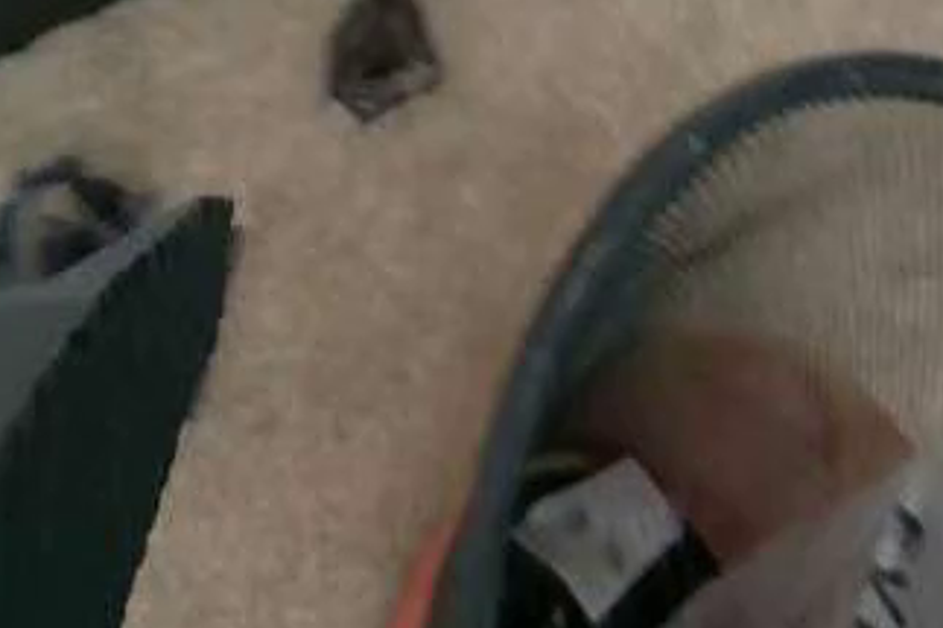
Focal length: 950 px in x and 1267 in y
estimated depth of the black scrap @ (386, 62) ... 47 centimeters
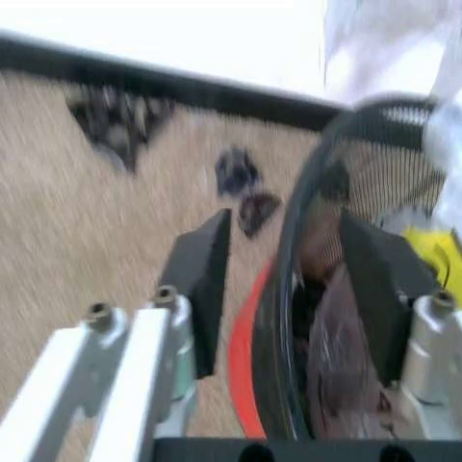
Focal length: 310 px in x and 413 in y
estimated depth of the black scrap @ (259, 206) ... 45 centimeters
